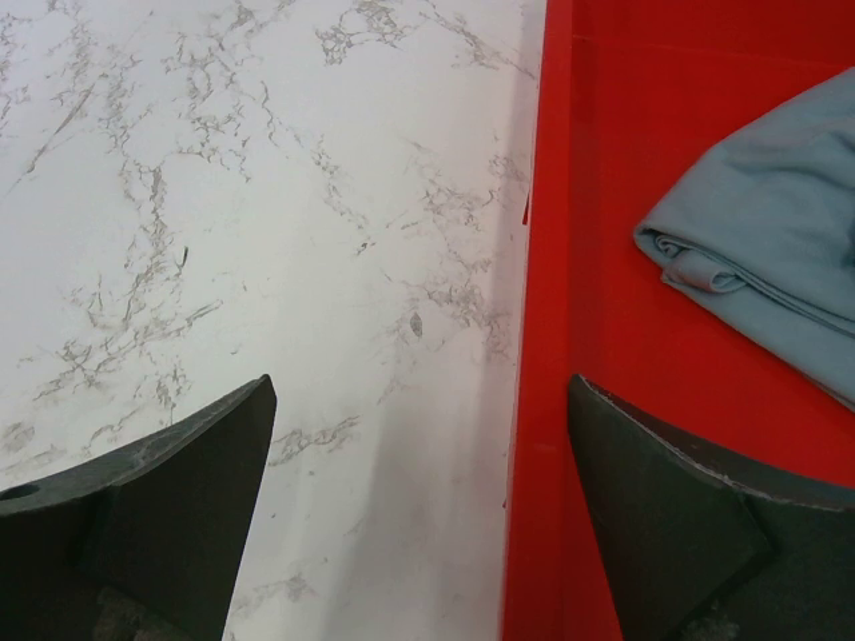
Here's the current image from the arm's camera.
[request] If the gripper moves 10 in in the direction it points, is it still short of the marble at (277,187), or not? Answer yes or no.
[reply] No.
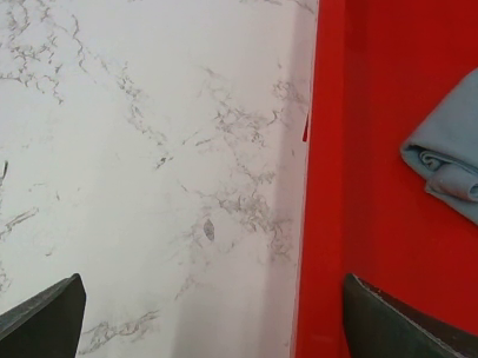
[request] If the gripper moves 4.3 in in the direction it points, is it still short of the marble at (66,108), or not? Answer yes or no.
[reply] Yes.
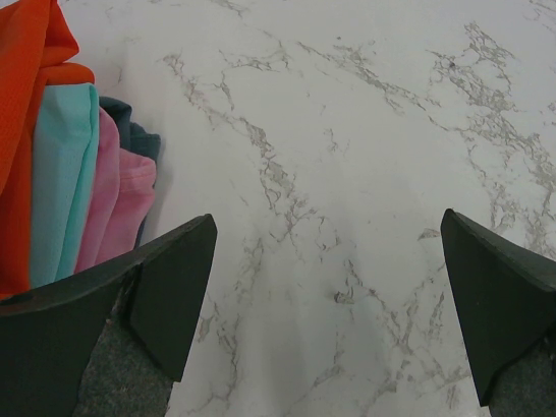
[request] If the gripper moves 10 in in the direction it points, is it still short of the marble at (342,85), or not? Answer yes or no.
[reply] No.
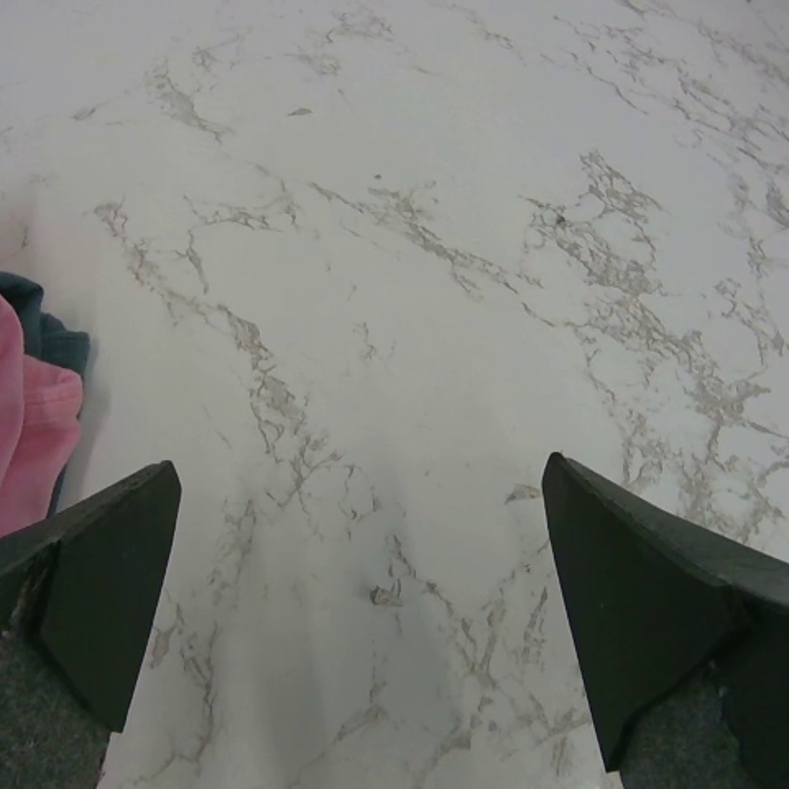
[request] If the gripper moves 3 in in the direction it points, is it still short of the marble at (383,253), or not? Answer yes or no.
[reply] Yes.
